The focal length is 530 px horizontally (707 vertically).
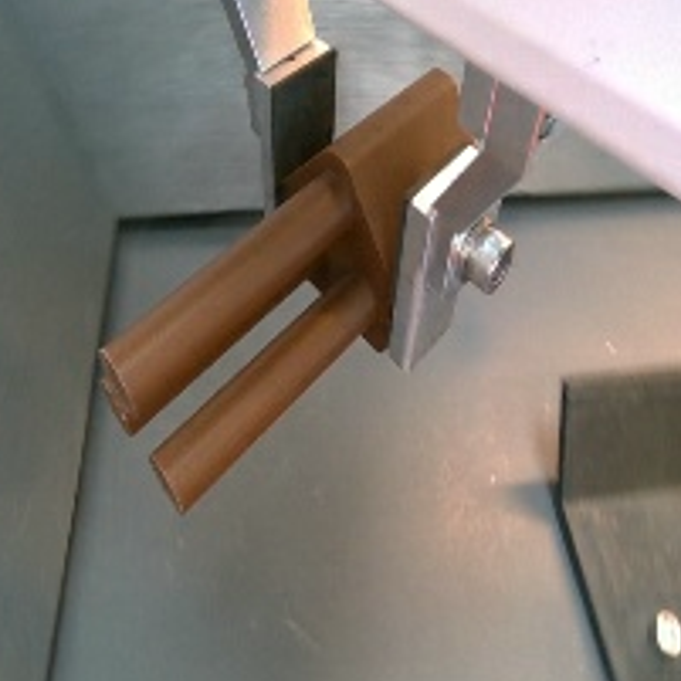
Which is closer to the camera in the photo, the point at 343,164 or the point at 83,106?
the point at 343,164

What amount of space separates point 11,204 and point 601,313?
29.8cm

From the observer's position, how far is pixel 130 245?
0.294 m

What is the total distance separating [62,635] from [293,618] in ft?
0.288

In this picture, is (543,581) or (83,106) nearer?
(543,581)

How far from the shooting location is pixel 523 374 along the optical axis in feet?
0.881

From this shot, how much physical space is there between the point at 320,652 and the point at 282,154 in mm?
137

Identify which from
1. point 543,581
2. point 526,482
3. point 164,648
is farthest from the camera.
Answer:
point 526,482

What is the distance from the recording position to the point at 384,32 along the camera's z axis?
304 mm

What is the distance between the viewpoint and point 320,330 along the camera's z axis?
0.425 ft

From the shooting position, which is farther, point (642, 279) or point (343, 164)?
point (642, 279)

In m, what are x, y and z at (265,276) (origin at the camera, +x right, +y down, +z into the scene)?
(-0.017, -0.011, 0.121)

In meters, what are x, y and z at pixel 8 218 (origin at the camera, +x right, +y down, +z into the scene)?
(-0.148, -0.041, 0.231)

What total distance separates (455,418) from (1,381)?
195 mm

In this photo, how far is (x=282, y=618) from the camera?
201 mm

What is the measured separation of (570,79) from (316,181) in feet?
0.237

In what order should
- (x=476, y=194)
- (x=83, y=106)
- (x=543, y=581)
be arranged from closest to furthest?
1. (x=476, y=194)
2. (x=543, y=581)
3. (x=83, y=106)

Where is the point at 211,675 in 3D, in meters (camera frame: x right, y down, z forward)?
(-0.048, 0.093, 0.189)

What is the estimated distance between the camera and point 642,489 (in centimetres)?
23.1

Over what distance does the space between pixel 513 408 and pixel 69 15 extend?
27.5 centimetres

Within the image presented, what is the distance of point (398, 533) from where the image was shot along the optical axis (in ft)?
0.729

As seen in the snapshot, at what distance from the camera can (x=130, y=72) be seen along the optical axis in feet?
0.941

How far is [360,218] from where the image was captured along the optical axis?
13.2cm
